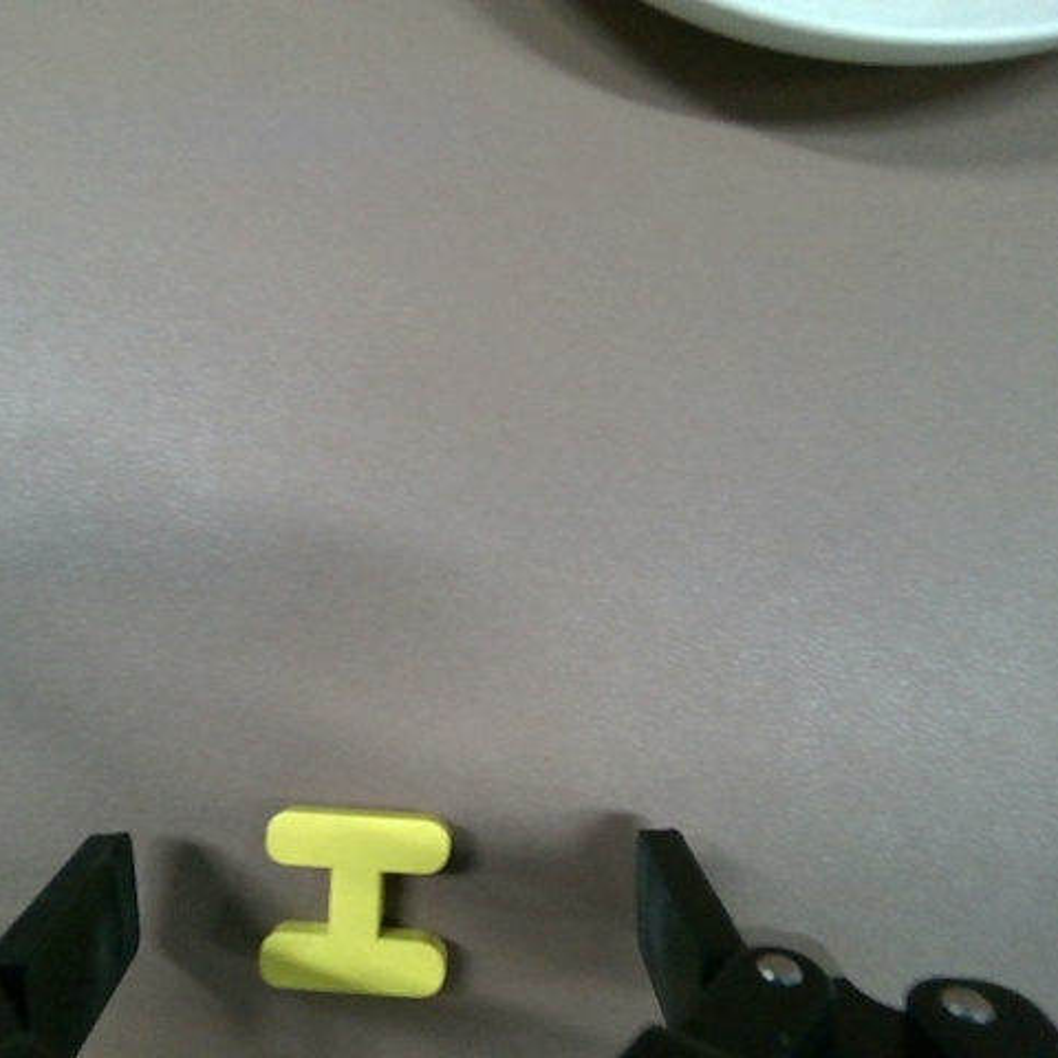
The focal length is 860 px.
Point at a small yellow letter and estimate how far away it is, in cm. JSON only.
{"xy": [342, 953], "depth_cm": 14.5}
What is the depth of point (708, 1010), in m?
0.097
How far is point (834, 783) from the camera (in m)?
0.151
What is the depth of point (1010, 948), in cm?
14.6
